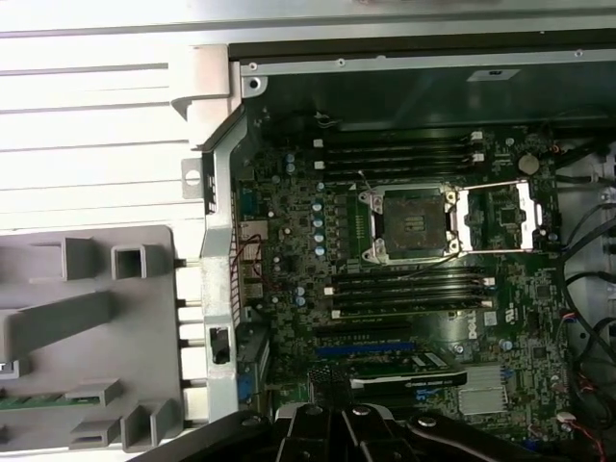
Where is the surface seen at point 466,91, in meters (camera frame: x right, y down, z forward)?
(0.117, -0.104, 0.276)

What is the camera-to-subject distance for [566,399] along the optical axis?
0.361m

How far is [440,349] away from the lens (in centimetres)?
36.0

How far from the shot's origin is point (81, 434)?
13.48 inches

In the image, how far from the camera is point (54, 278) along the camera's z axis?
0.335 m

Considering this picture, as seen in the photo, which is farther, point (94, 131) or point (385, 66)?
point (94, 131)

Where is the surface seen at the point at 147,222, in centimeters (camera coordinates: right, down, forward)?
(-15.8, -1.2, 38.0)

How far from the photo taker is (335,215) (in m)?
0.359

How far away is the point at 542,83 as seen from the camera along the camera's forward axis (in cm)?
26.0

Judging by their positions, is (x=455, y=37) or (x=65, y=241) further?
(x=65, y=241)

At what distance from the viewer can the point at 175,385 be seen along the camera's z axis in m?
0.370

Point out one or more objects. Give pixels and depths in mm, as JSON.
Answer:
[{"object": "socket", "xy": [414, 218], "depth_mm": 361}, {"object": "green circuit board", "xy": [288, 241], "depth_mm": 360}]

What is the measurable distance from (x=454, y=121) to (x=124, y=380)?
1.317 feet

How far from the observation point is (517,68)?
0.226 meters

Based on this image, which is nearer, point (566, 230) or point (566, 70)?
point (566, 70)

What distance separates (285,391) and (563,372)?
0.267 meters

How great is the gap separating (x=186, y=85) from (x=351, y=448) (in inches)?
7.74

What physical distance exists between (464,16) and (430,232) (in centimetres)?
23.2
